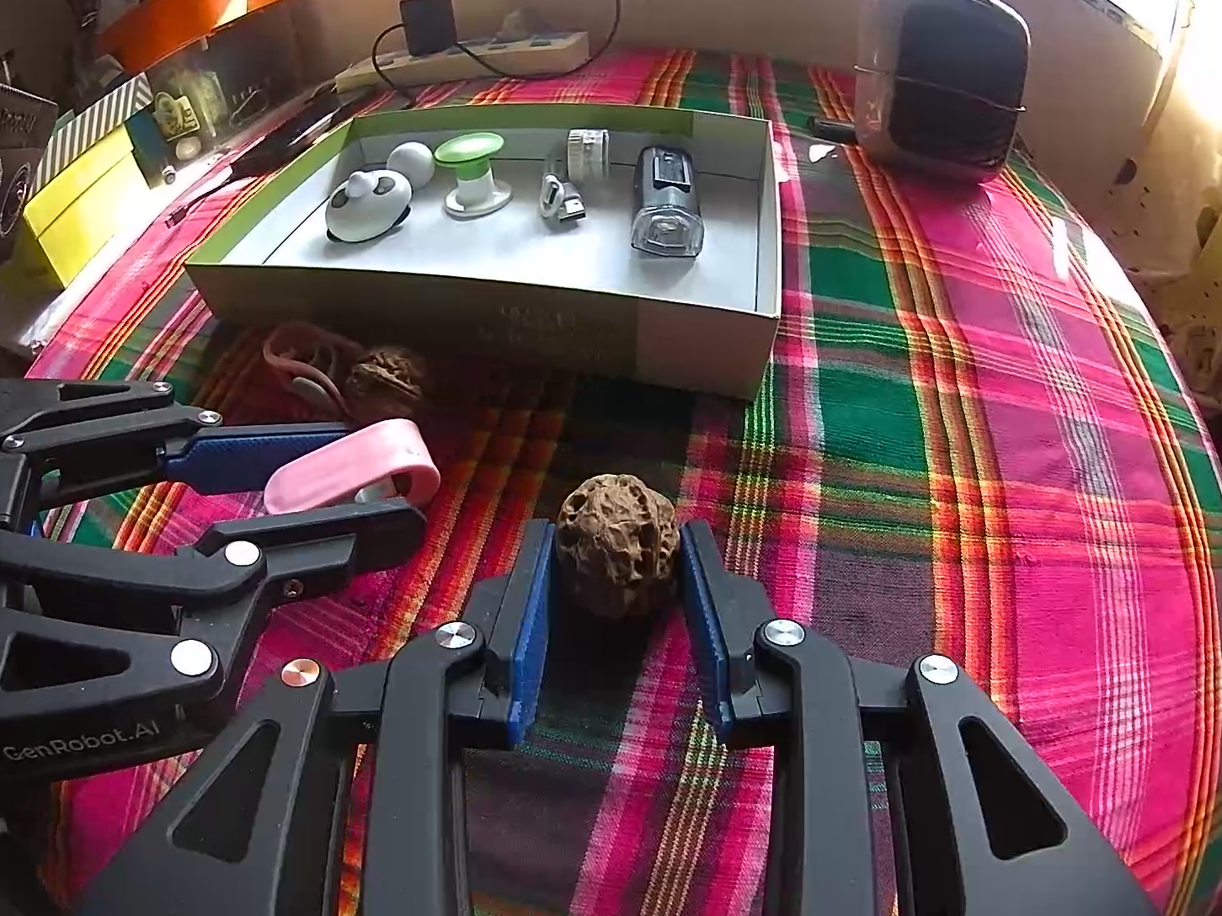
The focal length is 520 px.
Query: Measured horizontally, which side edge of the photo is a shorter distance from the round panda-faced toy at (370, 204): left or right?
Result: left
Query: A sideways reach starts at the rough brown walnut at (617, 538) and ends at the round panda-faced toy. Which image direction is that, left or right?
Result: left
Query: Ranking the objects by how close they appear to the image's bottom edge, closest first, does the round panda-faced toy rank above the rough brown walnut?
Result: no
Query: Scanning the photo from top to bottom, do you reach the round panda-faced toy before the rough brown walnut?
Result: yes
